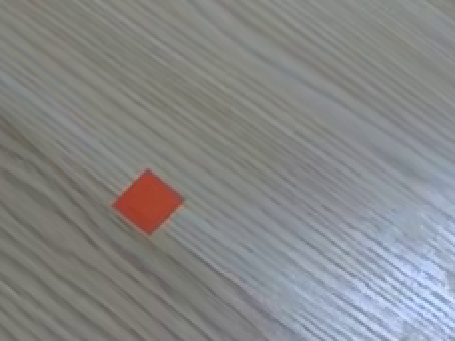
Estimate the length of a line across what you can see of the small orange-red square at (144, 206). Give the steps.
Real size: about 2.0 cm
Endpoints: (131, 222), (166, 182)
Size in the image = sqrt((166 - 131)^2 + (222 - 182)^2) = 53 px
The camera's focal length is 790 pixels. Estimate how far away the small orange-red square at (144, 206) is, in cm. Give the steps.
Depth = focal length * real size / size in the image = 790 * 2.0 / 53 = 29.8 cm
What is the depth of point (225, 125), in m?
0.316
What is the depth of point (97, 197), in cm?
29.8
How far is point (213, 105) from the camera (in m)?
0.318
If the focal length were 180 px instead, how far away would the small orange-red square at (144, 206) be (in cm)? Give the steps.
Depth = focal length * real size / size in the image = 180 * 2.0 / 53 = 6.8 cm
